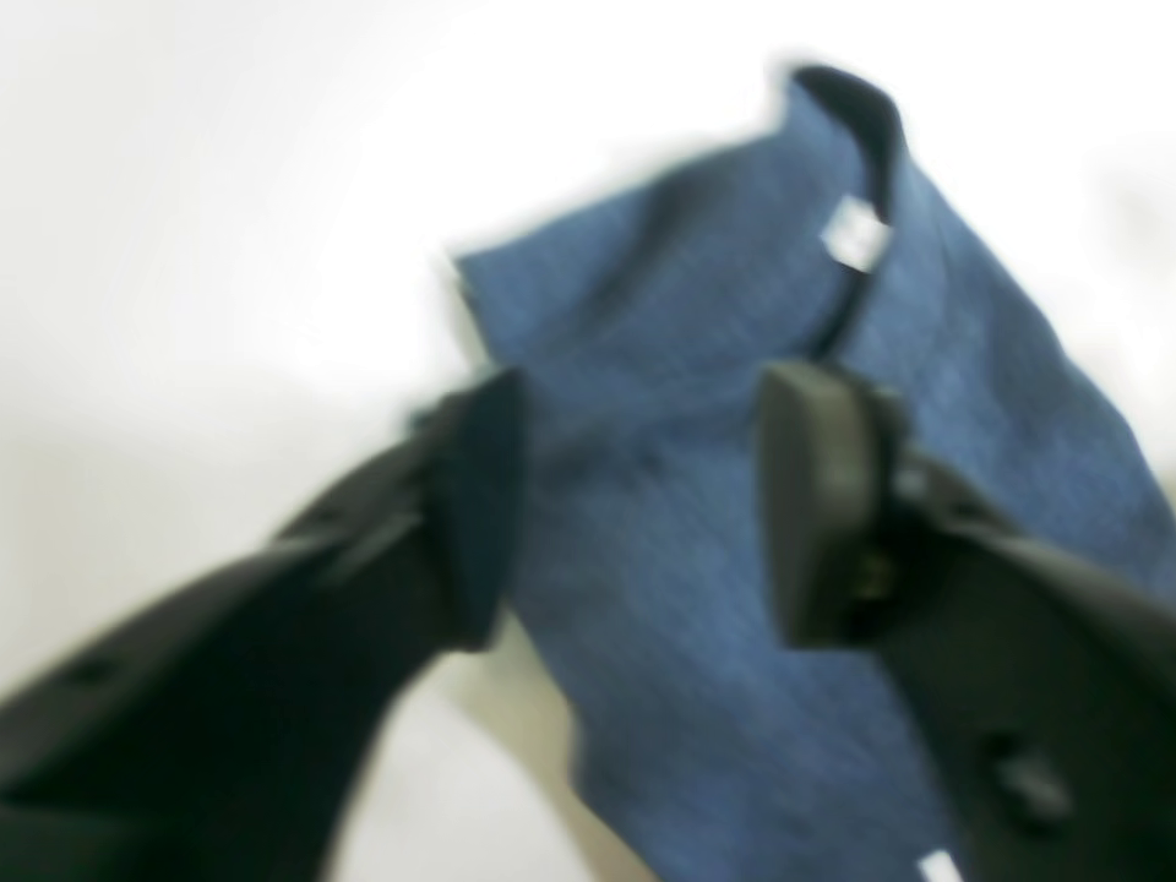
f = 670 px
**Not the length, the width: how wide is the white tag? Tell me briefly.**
Around 1.9cm across.

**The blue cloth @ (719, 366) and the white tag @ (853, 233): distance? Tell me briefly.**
roughly 6.0cm

